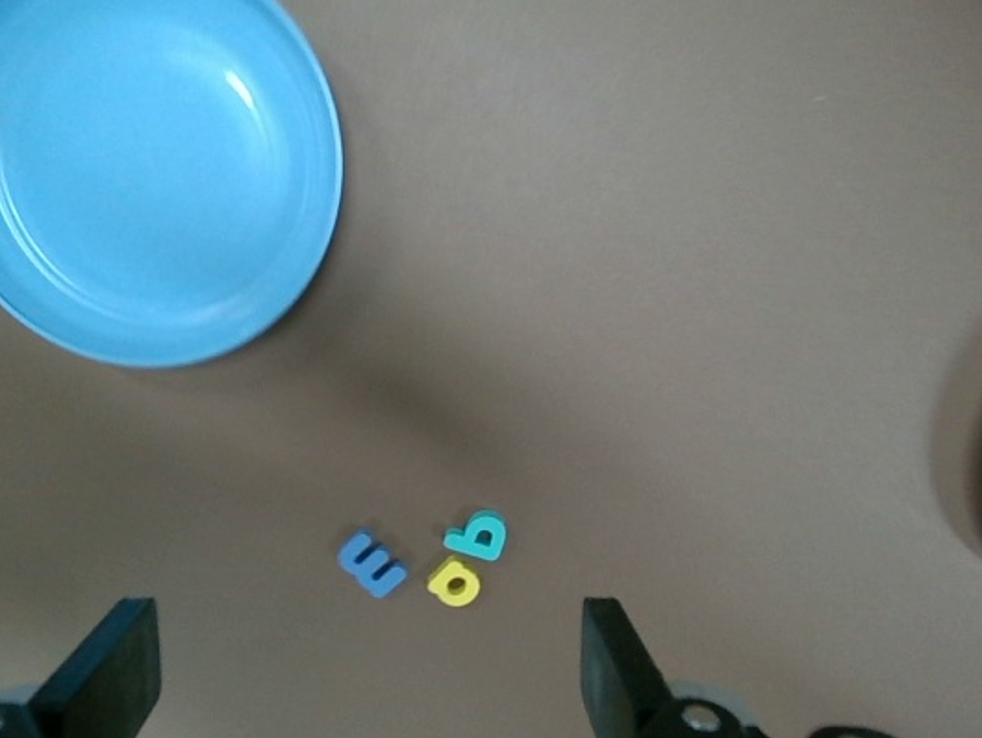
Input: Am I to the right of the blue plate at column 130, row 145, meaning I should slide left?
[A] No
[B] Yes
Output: B
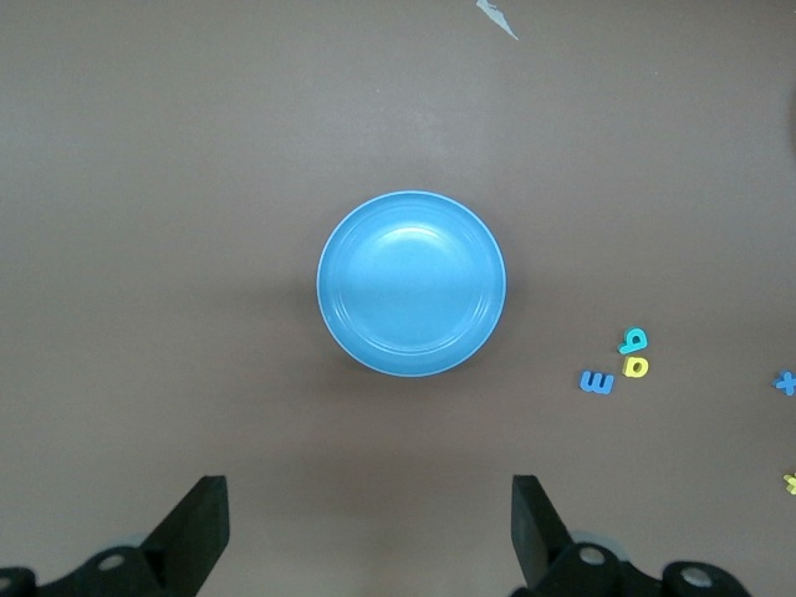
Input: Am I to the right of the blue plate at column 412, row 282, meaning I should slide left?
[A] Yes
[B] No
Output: B
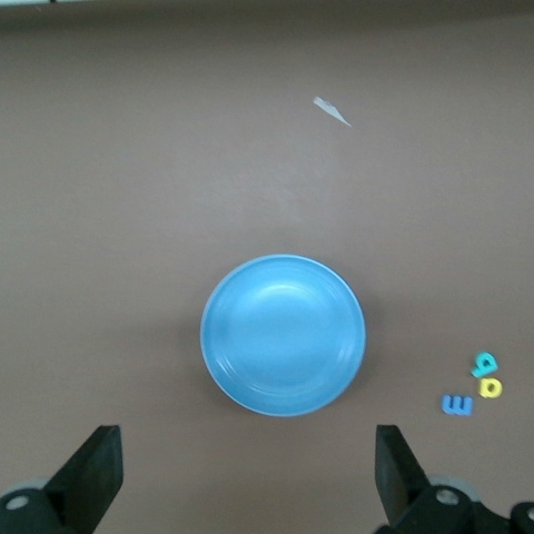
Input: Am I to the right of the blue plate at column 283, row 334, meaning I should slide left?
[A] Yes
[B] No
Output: B
